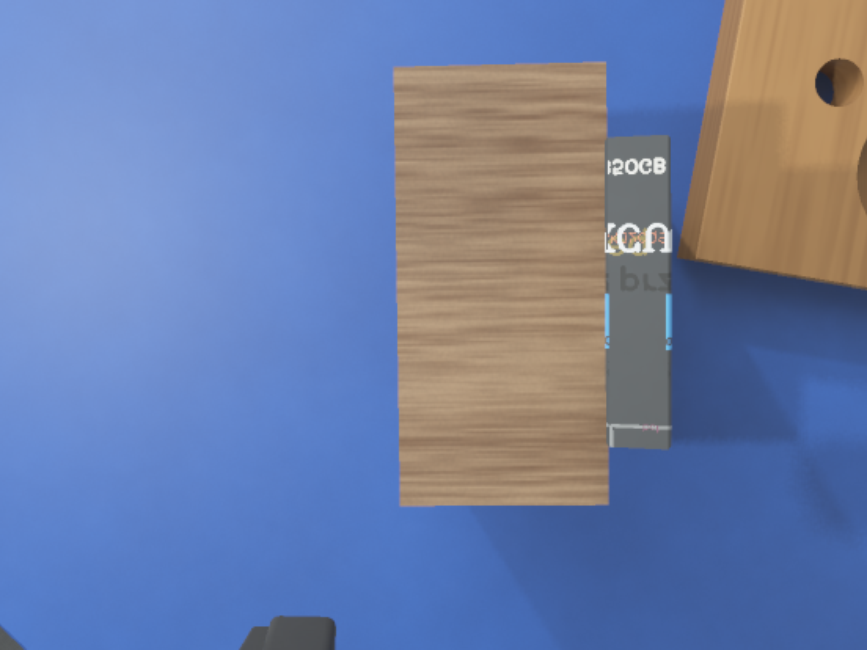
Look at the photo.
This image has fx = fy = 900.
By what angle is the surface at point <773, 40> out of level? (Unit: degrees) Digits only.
0

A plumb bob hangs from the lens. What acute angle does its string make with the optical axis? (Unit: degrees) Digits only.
6

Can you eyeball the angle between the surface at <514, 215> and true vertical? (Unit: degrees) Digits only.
90

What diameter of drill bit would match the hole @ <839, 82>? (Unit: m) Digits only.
0.014

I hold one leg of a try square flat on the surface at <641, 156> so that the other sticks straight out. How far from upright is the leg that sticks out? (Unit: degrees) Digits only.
14

